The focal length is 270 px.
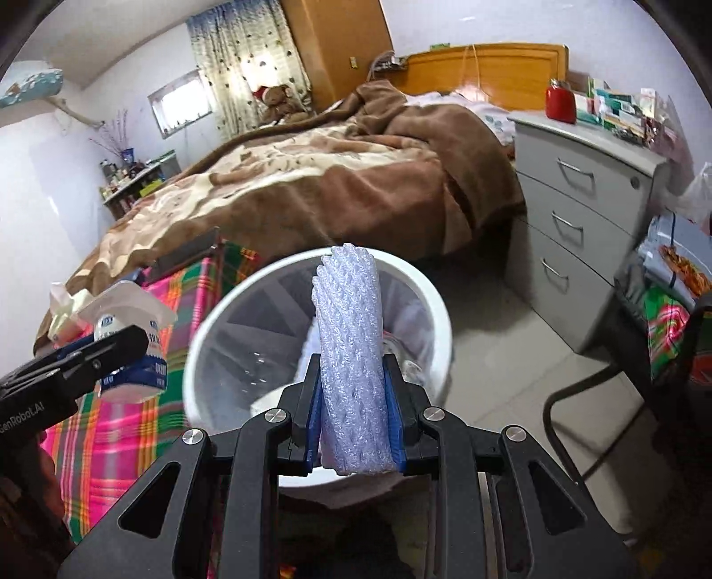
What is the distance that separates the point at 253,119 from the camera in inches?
80.36

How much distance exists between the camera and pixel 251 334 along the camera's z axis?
30.2 cm

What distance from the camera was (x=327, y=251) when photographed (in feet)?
0.978

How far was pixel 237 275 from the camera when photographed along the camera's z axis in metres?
0.441

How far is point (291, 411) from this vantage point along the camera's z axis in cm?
8.0

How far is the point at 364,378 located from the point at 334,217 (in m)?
0.541

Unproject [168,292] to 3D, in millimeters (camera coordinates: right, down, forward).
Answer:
(-268, -5, 346)

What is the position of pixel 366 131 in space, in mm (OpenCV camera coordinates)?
(65, -609, 889)

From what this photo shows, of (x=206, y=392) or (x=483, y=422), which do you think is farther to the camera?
(x=483, y=422)

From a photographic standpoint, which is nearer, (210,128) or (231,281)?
(231,281)

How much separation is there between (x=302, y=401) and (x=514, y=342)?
77.9 cm

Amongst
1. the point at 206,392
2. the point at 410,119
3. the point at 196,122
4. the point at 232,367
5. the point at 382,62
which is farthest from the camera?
the point at 196,122

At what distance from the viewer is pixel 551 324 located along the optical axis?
0.665 m

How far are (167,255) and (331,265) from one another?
1.419 feet

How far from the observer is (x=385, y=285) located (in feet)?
0.921

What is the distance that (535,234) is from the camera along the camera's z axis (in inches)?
23.81

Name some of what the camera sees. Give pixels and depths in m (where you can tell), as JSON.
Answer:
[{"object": "white foam net sleeve", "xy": [349, 356]}, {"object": "bin", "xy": [426, 294], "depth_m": 0.218}, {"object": "cup", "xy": [154, 368], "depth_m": 0.123}]

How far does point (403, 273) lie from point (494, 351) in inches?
23.29
